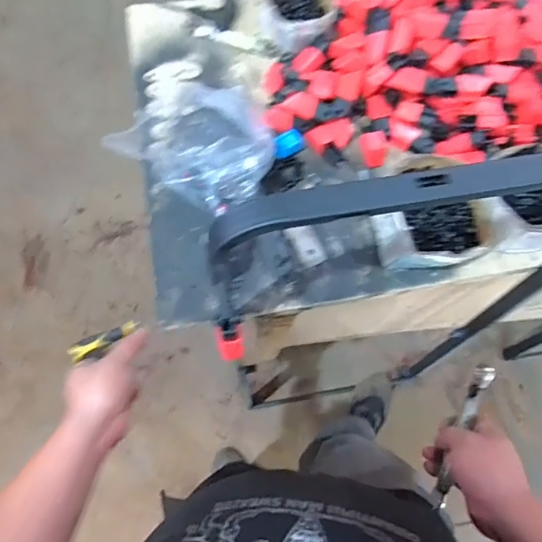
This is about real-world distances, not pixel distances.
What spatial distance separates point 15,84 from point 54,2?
36.2 centimetres

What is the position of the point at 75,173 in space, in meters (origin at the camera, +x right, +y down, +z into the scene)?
(-0.744, -0.369, 1.698)

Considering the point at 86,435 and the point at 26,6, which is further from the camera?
the point at 26,6

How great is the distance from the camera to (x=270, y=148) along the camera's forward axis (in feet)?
2.18

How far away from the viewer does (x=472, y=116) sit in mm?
742

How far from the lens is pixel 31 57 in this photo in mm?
1742

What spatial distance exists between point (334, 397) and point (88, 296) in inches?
32.40

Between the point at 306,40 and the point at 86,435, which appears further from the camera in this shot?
the point at 306,40

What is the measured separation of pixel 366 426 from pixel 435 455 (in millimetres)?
696

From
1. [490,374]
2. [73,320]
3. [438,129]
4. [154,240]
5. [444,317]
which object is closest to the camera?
[490,374]

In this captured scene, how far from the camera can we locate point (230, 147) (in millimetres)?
675

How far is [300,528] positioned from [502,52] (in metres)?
0.78

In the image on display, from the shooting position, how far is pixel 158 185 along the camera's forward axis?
2.364ft

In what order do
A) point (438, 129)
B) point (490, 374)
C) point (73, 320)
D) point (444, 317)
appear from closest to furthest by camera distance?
point (490, 374) < point (438, 129) < point (444, 317) < point (73, 320)

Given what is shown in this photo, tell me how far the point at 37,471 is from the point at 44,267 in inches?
46.45

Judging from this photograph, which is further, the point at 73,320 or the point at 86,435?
the point at 73,320

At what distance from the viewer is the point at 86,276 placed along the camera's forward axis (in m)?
1.47

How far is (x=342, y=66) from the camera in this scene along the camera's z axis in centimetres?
76.7

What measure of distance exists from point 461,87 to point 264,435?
39.59 inches

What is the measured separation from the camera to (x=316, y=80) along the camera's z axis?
2.442 feet

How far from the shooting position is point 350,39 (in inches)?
30.70

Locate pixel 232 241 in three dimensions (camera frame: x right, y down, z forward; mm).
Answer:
(-34, -26, 394)

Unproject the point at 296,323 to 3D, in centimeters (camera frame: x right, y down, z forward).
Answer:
(6.2, 12.9, 114.3)
